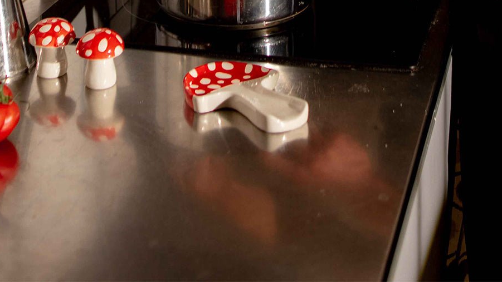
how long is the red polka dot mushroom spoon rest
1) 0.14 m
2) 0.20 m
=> 1
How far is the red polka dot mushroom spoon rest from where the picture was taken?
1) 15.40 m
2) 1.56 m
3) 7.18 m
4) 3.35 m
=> 2
